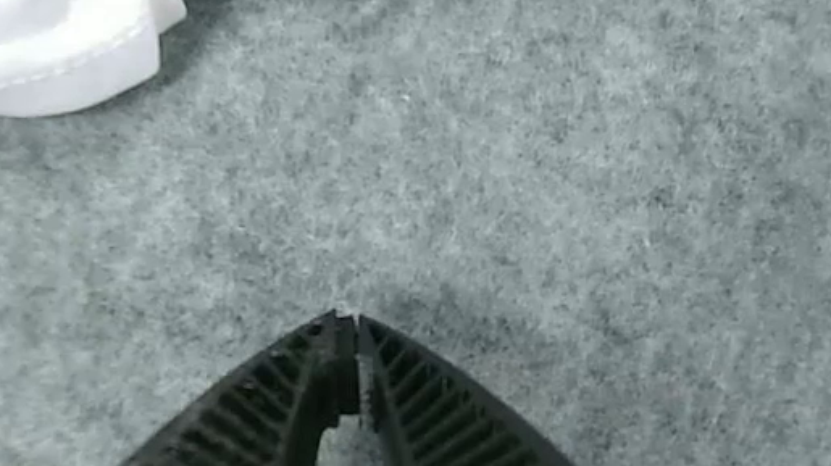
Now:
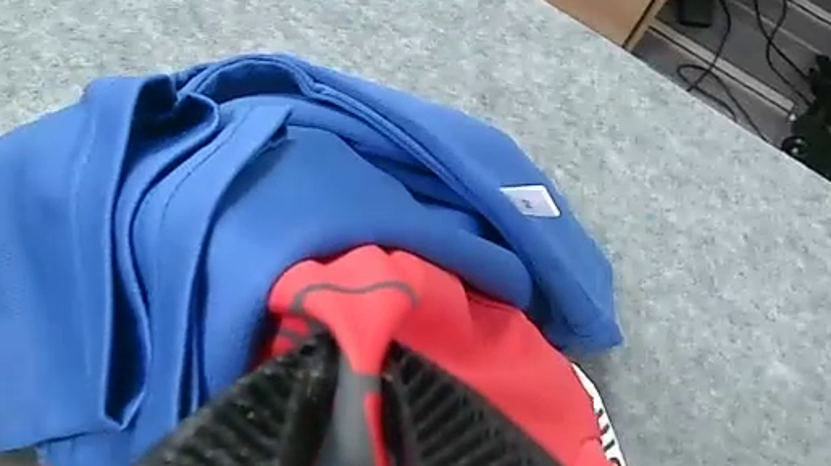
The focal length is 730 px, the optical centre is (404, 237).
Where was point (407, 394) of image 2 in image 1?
on the gripper
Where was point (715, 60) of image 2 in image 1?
out of view
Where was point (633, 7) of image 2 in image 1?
out of view
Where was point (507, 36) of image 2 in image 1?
out of view
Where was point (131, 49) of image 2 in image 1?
out of view
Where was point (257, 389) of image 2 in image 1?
on the gripper
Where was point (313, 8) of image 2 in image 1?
out of view
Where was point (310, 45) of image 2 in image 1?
out of view
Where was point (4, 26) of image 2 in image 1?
out of view
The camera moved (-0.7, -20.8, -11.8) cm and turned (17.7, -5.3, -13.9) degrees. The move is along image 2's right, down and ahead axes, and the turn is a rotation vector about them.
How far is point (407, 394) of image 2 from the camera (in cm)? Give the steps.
In image 1: it moves with the camera, so can't triangulate
Depth ~ 11.2 cm
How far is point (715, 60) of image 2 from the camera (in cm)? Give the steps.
In image 1: out of view, so can't triangulate
Depth ~ 119.7 cm
